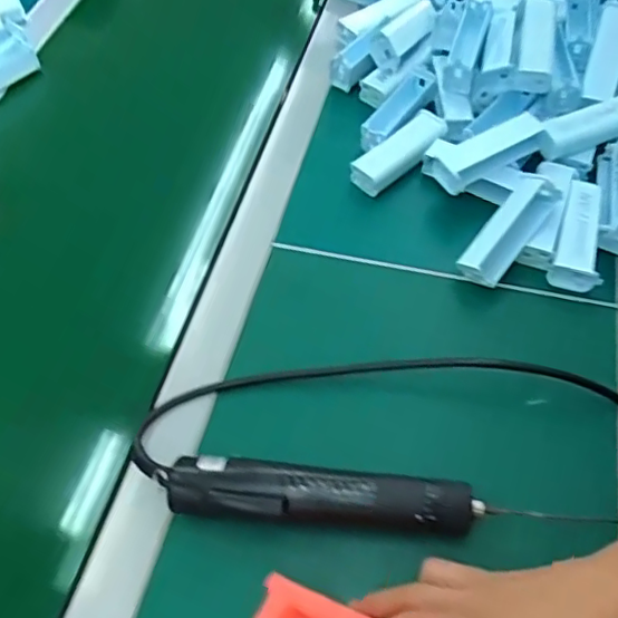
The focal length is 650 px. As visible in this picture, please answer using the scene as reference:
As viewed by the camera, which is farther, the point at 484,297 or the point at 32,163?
the point at 32,163

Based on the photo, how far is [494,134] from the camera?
0.57 meters

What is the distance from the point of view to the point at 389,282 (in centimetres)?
55.2

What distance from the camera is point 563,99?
0.59 meters

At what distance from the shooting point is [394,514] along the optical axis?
1.369 feet

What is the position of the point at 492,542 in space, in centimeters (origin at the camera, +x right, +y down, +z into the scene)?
(11.9, 15.1, 41.9)

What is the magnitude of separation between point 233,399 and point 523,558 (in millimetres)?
233

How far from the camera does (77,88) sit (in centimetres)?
117.6

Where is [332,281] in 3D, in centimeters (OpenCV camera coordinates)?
(2.1, -2.4, 56.0)

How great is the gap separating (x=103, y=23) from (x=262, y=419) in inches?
37.67

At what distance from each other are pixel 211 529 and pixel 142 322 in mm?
903

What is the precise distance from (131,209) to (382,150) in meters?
0.78

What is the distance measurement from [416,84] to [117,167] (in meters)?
0.74

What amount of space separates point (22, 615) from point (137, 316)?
2.026 ft

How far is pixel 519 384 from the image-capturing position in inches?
18.57

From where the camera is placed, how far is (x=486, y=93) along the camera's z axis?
0.62m

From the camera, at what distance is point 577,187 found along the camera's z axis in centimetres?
54.7

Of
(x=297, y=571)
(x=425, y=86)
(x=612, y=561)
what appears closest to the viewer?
(x=612, y=561)

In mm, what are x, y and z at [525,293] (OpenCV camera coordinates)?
(182, -13, 532)

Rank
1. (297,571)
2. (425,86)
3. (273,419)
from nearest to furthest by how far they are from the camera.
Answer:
(297,571) < (273,419) < (425,86)

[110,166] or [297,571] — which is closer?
[297,571]

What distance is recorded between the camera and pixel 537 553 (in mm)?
415

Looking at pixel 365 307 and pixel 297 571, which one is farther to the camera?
pixel 365 307
